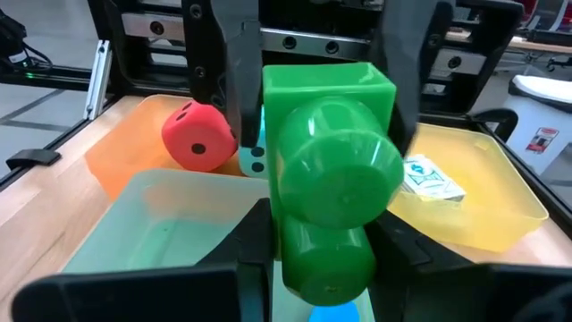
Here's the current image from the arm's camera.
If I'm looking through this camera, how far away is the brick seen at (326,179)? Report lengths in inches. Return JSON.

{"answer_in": 2.6}

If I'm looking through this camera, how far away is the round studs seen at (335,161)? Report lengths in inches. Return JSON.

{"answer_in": 2.6}

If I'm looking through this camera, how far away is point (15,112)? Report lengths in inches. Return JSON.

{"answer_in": 80.9}

